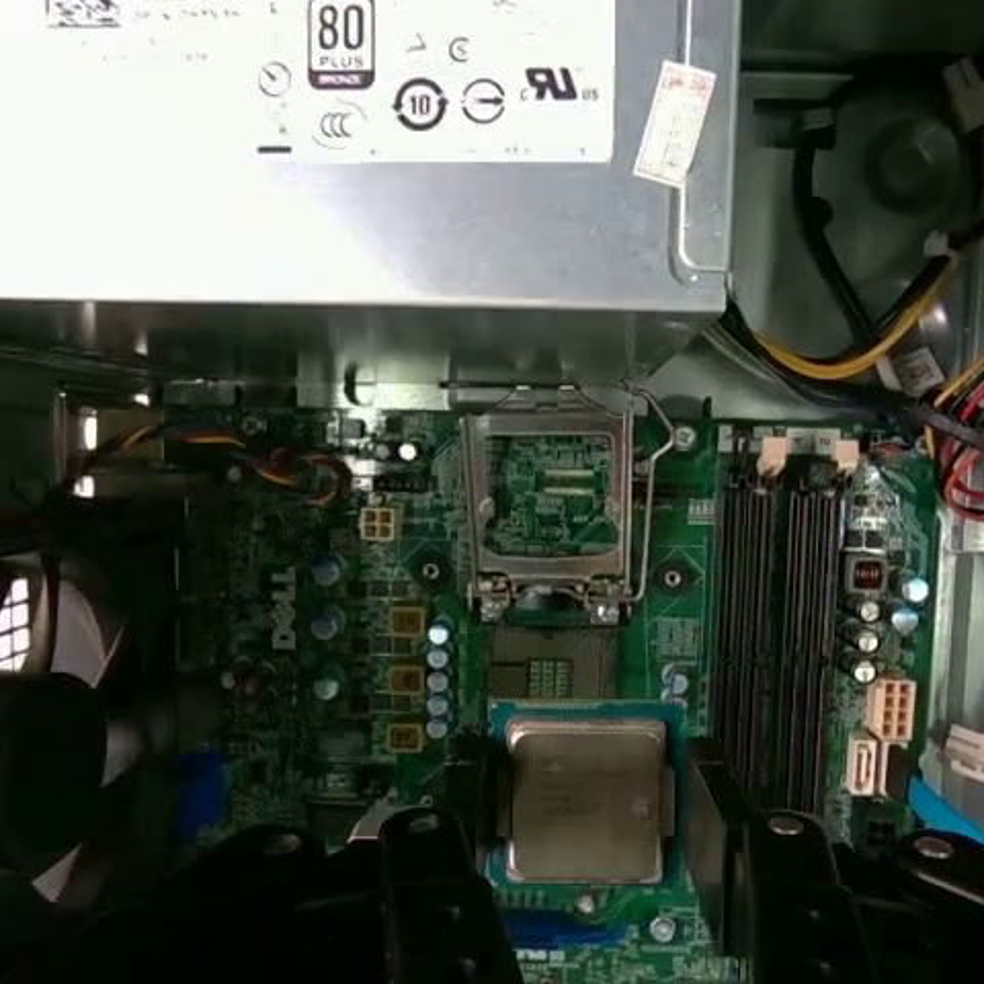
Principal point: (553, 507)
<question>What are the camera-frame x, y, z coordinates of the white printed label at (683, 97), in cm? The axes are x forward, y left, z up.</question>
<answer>[10.4, -1.7, 5.3]</answer>
